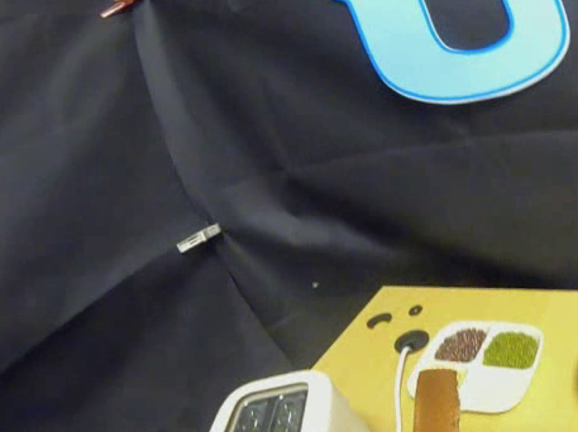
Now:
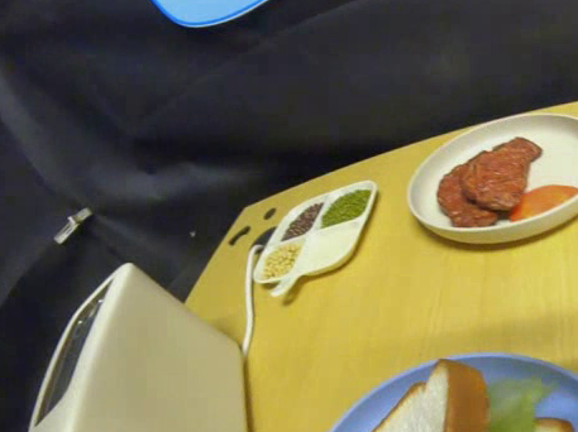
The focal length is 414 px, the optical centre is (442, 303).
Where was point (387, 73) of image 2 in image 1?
[576, 215]
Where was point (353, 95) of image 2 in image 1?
[535, 223]
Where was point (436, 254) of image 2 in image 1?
out of view
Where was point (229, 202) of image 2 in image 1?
[362, 270]
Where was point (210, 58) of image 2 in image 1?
[404, 132]
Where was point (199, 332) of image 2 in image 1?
out of view
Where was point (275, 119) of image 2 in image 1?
[448, 217]
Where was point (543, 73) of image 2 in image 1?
out of view
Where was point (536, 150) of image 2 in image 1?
out of view
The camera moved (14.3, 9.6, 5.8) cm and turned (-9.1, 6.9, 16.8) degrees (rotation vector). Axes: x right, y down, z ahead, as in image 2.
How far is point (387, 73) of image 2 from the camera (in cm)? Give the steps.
Match in image 1: (576, 215)
Lens distortion: too large to triangulate
Depth ~ 50.4 cm
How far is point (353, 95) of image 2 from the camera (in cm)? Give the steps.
Match in image 1: (535, 223)
Lens distortion: too large to triangulate
Depth ~ 53.8 cm
